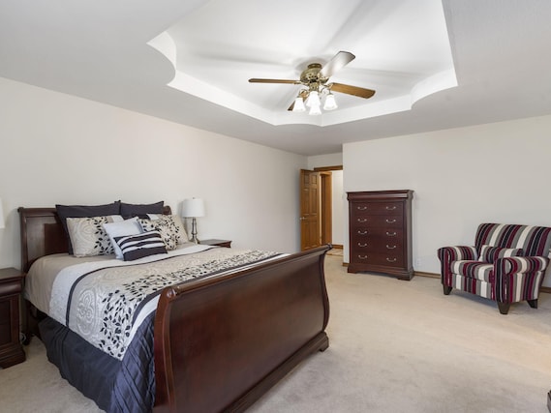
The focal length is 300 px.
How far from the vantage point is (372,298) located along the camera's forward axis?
12.4 ft

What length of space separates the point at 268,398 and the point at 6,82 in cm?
333

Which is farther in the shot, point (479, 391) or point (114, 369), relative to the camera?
point (479, 391)

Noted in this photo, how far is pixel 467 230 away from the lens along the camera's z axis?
458 cm

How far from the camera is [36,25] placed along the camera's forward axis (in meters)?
1.80

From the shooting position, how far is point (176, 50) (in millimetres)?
2477

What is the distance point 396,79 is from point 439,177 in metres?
2.20

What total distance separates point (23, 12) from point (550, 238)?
517cm

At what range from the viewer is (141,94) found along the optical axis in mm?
2946

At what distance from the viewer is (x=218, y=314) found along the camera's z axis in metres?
1.51

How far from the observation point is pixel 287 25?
7.16 ft

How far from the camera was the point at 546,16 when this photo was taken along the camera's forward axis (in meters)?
1.86

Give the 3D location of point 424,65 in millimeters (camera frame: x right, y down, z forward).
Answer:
(1384, -1318, 2857)

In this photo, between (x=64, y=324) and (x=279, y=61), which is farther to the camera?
(x=279, y=61)

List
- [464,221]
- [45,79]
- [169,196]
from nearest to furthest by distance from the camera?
1. [45,79]
2. [169,196]
3. [464,221]

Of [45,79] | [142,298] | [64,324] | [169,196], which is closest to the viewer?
[142,298]

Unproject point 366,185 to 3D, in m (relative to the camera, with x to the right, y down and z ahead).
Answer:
(1.61, -0.38, 5.40)

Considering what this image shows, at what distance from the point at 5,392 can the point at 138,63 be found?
8.14 feet

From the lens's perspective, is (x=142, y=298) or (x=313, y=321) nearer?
(x=142, y=298)

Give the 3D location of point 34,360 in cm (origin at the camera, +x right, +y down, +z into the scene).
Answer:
(-189, 120, 225)

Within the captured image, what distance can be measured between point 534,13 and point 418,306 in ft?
9.33

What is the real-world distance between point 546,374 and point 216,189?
3.93 metres

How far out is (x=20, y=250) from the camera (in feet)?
8.50
